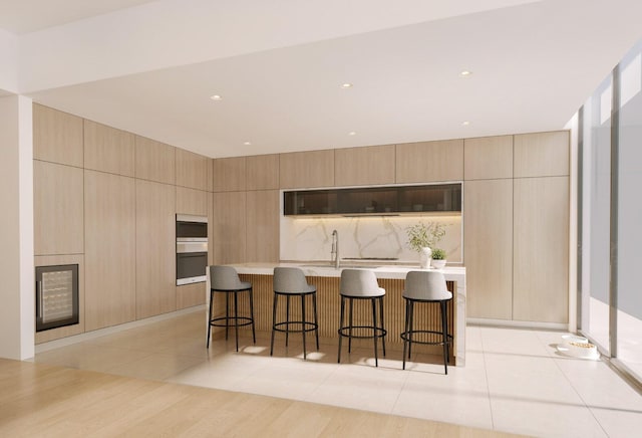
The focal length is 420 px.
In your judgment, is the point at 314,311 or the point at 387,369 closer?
the point at 387,369

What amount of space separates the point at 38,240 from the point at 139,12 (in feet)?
8.52

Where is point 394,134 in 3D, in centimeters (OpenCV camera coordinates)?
(101, -116, 571)

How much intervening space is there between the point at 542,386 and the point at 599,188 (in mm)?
2355

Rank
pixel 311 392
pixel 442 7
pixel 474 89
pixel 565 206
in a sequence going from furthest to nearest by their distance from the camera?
pixel 565 206
pixel 474 89
pixel 311 392
pixel 442 7

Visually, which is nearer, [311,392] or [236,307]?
[311,392]

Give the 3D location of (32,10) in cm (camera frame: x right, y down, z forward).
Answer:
(-253, -183, 366)

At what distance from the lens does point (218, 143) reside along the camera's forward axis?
6.27 m

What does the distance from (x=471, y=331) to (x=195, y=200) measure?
15.4ft

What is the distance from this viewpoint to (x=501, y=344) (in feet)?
15.7

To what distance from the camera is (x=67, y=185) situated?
4781 millimetres

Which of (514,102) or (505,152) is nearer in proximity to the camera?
(514,102)

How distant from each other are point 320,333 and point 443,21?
11.3 ft

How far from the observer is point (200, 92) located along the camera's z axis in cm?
412

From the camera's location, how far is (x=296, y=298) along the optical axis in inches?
193

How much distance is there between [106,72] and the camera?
12.4 ft

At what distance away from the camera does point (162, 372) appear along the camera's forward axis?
3773 mm

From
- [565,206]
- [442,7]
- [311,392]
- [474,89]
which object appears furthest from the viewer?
[565,206]

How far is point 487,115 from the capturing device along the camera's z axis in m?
4.82

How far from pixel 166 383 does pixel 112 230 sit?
2.64 meters

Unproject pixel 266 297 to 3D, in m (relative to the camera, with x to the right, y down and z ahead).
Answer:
(-0.66, 0.95, 5.03)

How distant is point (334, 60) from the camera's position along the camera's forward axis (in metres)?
3.37

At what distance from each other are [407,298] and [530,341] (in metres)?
2.12
